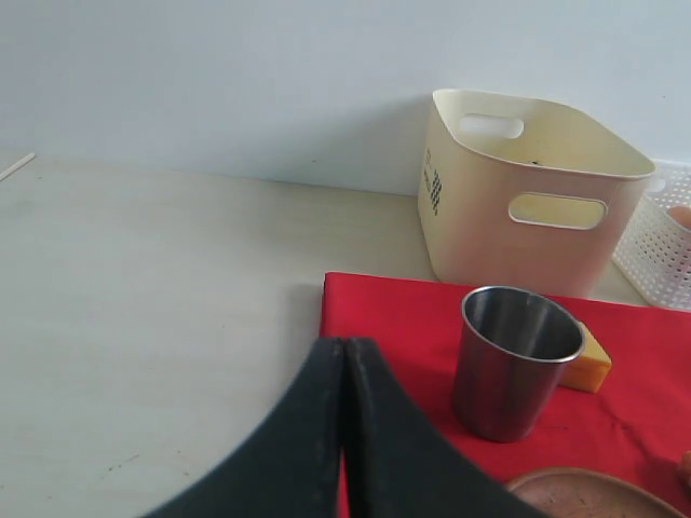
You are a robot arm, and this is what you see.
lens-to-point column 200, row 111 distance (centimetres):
65.3
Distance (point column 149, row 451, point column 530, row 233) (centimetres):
34.1
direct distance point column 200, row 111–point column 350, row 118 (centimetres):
18.4
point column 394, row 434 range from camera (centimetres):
7.8
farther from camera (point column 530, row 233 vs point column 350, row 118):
point column 350, row 118
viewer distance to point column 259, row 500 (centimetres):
6.0
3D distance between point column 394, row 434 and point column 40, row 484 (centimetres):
31.3
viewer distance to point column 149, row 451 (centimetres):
33.3
